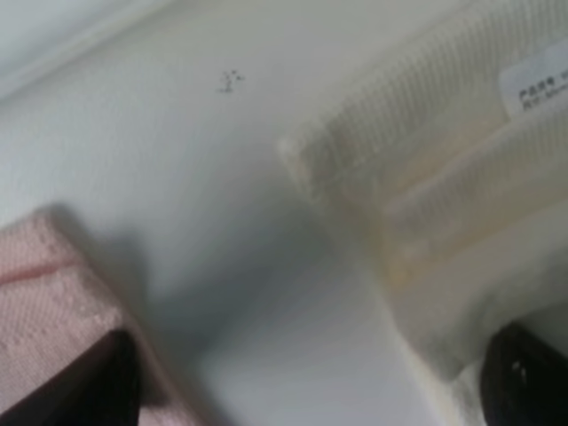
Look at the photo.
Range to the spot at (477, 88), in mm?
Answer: 99 millimeters, roughly.
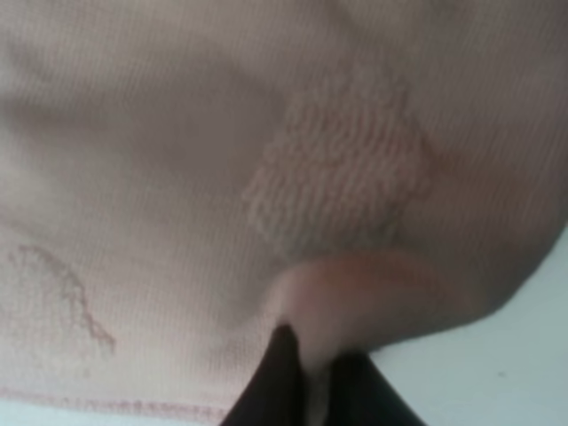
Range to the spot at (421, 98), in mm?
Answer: 110 millimeters, roughly.
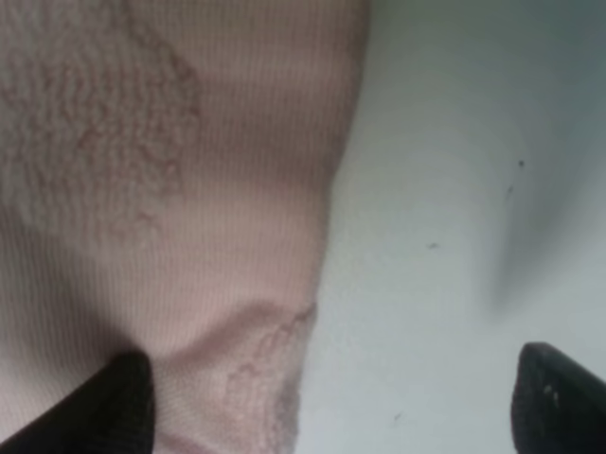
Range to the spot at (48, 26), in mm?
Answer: 85 millimeters, roughly.
